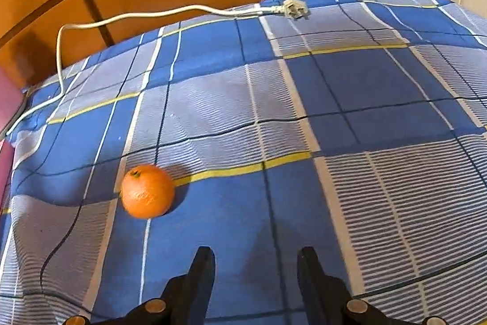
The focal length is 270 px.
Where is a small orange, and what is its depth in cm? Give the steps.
Pixel: (146, 188)
Edges: (147, 164), (147, 218)
Apparent size = 218 − 164 = 54 px
Actual size ≈ 3.8 cm
Distance from the camera = focal length × actual size / apparent size = 270 × 3.8 / 54 = 19.0 cm
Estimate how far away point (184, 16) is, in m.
0.42
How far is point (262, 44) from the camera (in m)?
0.32
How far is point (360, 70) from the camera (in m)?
0.26
